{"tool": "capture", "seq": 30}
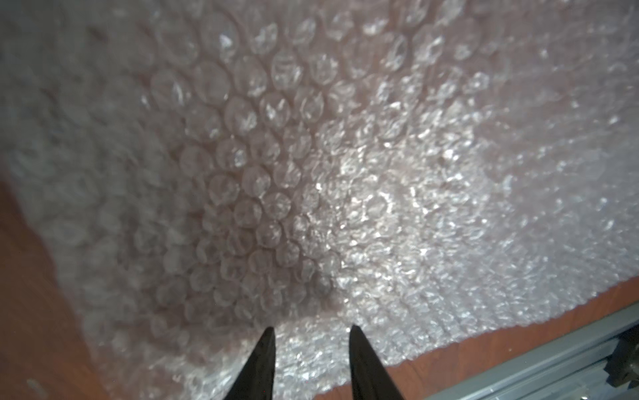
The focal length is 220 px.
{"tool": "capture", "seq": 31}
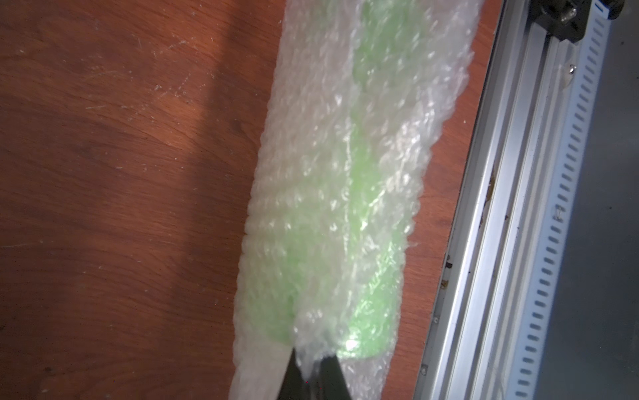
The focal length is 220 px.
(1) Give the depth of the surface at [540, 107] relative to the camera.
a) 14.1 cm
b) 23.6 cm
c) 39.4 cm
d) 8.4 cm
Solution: b
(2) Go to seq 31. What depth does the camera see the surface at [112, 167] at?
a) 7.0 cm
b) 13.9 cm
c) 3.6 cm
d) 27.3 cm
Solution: b
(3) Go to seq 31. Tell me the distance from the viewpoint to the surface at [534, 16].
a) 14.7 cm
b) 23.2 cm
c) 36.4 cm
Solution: b
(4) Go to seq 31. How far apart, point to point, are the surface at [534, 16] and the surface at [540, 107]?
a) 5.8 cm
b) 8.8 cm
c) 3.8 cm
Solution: b
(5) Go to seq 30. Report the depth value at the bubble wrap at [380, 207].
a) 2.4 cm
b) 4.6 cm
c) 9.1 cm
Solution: c
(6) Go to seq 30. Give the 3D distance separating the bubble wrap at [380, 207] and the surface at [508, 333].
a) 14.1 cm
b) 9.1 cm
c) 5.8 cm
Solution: a
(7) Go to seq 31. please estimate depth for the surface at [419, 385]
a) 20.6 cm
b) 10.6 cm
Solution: a
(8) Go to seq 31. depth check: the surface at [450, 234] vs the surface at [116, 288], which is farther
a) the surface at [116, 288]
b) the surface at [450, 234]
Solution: b
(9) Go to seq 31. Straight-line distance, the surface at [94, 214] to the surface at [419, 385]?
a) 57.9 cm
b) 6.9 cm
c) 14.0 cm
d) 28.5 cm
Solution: d
